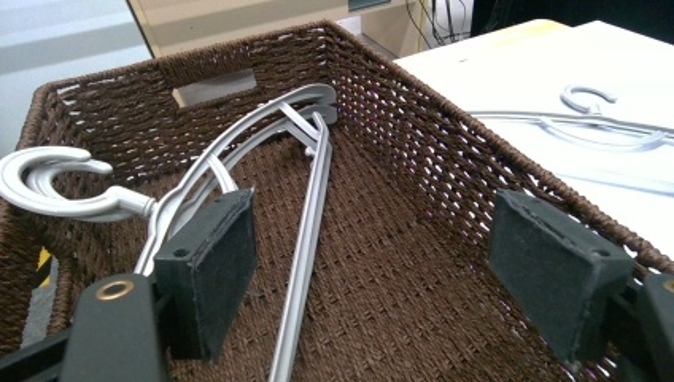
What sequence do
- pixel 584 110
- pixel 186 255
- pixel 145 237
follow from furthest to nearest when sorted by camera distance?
pixel 584 110, pixel 145 237, pixel 186 255

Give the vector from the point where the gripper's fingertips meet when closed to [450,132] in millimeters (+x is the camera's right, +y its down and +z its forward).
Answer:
(65, -45, 113)

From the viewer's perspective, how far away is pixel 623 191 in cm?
31.5

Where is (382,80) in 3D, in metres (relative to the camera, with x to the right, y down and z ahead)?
(0.037, -0.090, 0.284)

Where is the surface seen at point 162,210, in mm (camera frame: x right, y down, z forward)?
(-114, 13, 223)

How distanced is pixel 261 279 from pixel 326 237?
2.47 inches

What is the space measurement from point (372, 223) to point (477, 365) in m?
0.13

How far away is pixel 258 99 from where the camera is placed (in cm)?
36.2

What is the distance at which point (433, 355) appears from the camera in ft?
0.73

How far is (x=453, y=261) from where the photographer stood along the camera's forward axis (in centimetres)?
26.8

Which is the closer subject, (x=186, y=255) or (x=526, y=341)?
(x=186, y=255)

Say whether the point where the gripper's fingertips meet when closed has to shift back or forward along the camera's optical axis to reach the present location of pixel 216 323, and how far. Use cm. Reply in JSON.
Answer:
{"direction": "back", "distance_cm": 3.8}

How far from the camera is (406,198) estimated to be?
0.31 metres

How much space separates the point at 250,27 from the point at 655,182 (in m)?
1.34

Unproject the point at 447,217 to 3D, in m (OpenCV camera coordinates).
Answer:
(0.084, 0.021, 0.264)

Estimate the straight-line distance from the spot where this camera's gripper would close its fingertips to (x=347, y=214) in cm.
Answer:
19.7

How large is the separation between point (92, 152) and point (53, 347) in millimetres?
317

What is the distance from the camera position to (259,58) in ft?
1.10

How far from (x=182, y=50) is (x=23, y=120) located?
1.873 ft

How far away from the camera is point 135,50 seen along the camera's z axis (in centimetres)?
117.8

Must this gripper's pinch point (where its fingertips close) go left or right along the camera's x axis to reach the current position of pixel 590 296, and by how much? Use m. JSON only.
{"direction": "right", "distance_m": 0.040}

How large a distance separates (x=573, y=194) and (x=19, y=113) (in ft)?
5.05

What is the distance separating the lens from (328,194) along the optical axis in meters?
0.33

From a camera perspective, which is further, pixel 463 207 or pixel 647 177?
pixel 647 177

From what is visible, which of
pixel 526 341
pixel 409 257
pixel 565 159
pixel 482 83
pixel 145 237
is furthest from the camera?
pixel 482 83

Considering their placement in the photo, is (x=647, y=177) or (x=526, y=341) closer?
(x=526, y=341)

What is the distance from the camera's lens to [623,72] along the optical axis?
464 mm
